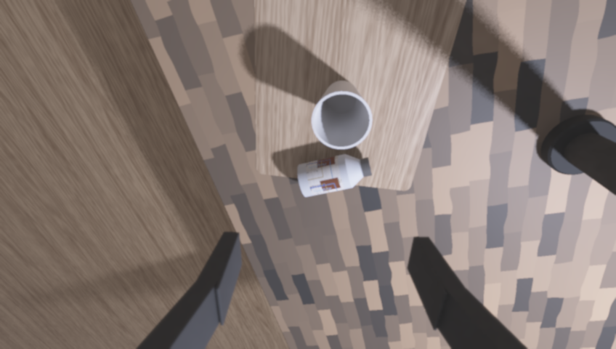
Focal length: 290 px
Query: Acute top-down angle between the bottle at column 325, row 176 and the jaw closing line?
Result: 19°
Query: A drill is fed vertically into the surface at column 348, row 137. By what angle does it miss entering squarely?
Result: 84°
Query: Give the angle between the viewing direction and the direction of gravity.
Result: 30°
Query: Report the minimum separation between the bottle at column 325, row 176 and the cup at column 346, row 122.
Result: 5.6 cm
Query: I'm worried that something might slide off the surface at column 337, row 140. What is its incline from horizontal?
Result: 84°
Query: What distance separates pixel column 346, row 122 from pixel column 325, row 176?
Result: 8.9 cm
